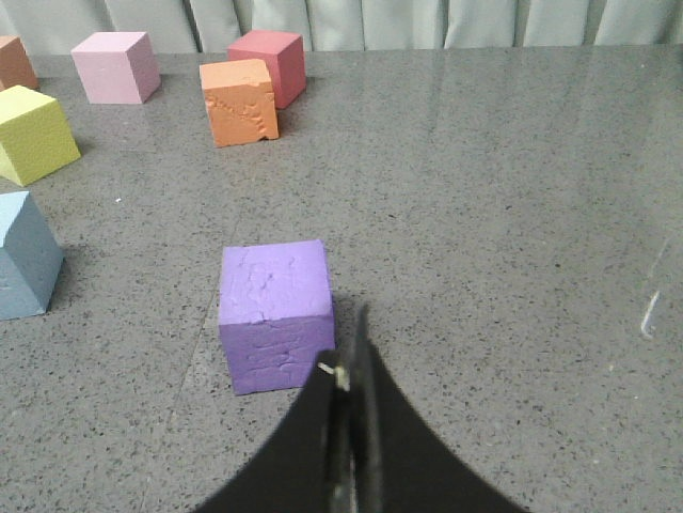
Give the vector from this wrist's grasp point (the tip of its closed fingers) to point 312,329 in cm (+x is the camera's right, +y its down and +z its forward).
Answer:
(-1.6, 1.2, 15.6)

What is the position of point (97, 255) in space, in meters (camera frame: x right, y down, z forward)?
(-0.181, 0.009, 0.398)

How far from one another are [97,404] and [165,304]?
79 mm

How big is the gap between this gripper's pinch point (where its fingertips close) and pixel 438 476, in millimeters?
49

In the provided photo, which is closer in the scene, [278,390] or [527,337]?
[278,390]

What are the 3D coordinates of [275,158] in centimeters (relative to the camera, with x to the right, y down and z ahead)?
(-5.9, -8.0, 49.5)

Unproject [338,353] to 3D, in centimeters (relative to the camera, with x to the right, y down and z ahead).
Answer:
(0.0, 2.3, 11.0)

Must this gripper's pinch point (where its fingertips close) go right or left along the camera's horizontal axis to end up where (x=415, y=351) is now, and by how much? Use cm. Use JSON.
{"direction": "right", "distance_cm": 4.4}

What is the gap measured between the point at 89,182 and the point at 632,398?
1.475 ft

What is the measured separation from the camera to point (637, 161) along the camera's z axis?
466mm

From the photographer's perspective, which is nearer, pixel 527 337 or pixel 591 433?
pixel 591 433

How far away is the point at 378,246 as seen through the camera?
0.39 m

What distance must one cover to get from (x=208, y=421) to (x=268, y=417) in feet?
0.11

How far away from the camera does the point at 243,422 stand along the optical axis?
0.939 feet

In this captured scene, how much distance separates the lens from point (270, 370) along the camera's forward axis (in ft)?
0.95

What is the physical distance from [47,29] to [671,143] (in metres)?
0.76

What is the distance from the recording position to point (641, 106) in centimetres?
54.5

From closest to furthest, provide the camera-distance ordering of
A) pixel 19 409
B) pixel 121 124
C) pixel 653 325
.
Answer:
1. pixel 19 409
2. pixel 653 325
3. pixel 121 124

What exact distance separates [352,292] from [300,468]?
11.31 inches

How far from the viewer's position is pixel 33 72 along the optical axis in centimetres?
63.2

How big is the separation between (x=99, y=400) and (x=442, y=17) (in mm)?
594

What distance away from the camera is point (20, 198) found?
353 mm

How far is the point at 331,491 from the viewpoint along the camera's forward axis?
0.223 feet

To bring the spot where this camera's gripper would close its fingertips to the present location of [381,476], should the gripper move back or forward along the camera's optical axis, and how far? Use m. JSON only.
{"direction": "back", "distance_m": 0.048}

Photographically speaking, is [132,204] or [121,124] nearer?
[132,204]

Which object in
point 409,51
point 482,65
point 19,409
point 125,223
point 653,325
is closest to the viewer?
point 19,409

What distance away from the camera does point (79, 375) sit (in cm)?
31.5
